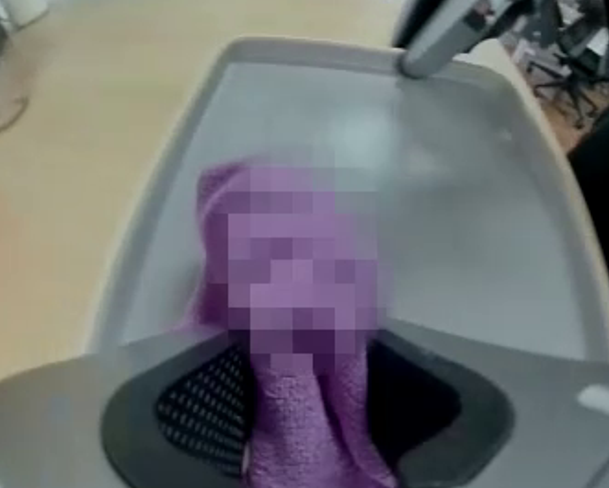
From the lens, the surface at (114, 45) is about 24 centimetres away.
Measured from the camera, the surface at (438, 63) is 17 centimetres away.
Seen from the camera, the surface at (111, 50) lies further off than the surface at (508, 98) by about 5 centimetres.
